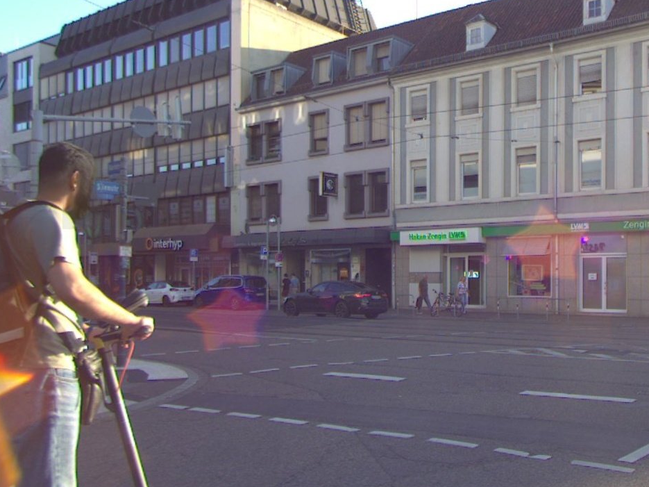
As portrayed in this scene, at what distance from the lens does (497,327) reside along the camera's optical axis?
1757 centimetres

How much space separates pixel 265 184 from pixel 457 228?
14.0m

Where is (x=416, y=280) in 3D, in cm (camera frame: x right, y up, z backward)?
(417, -157, -3034)

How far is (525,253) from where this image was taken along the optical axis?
30692 mm

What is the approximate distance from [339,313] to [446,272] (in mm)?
9311

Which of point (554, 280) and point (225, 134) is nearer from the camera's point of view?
point (554, 280)

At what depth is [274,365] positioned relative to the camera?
11.7m

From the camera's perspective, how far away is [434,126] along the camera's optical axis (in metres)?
32.3

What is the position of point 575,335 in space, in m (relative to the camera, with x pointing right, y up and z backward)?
(5.89, -2.05, -15.33)

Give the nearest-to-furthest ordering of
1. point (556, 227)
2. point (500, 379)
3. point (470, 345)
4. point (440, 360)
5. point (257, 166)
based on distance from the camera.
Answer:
1. point (500, 379)
2. point (440, 360)
3. point (470, 345)
4. point (556, 227)
5. point (257, 166)

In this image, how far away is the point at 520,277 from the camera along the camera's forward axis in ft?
98.9

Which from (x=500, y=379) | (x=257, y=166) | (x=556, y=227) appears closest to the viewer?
(x=500, y=379)

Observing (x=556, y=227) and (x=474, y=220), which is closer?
(x=556, y=227)

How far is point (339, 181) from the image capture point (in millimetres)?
36412

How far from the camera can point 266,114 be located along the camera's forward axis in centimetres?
4031

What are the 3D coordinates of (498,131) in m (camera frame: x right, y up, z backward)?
(7.80, 4.81, -29.95)

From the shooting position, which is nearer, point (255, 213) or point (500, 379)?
point (500, 379)

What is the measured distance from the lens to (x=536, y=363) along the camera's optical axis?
10684 mm

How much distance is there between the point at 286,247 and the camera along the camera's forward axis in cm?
3922

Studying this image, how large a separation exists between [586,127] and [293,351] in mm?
18826

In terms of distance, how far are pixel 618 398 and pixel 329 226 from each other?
27.6 metres

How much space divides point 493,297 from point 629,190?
684cm

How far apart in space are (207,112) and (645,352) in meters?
36.0
